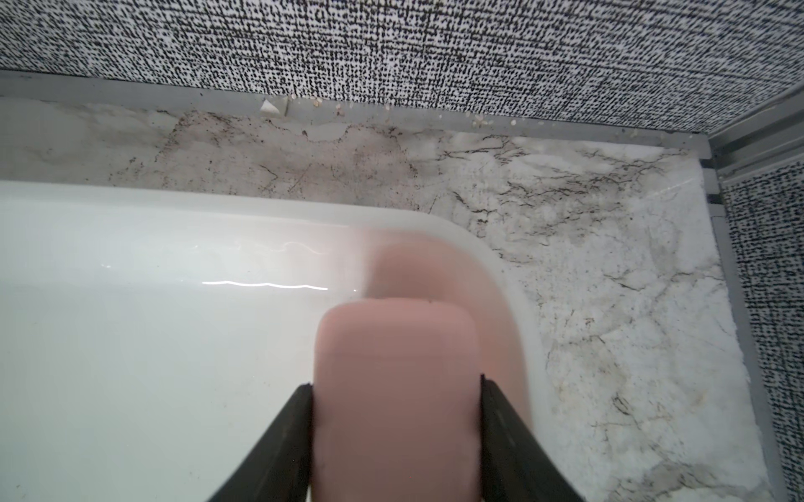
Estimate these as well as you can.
Along the gripper's own axes, the pink pencil sharpener at pixel (396, 339) is offset from the fingertips by 0.1 cm right, 3.0 cm up and 0.3 cm back.
